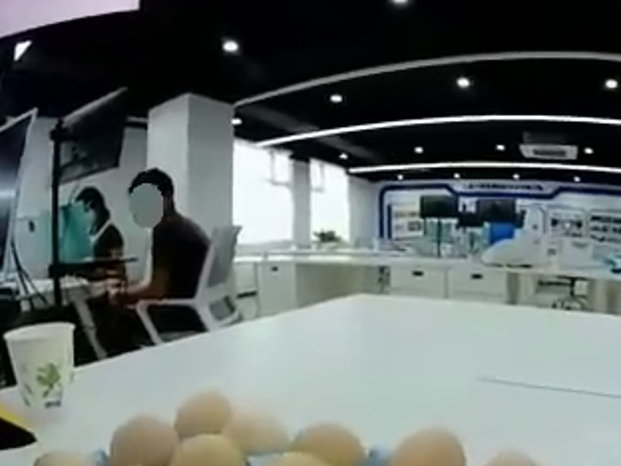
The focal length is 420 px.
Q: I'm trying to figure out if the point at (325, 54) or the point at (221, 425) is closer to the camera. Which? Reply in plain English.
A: The point at (221, 425), it seems.
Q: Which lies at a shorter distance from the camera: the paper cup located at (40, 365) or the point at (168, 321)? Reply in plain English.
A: That would be the paper cup located at (40, 365).
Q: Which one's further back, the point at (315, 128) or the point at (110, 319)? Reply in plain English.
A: The point at (315, 128), I'd say.
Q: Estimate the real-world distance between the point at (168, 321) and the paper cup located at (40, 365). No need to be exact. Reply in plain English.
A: ~1.7 metres
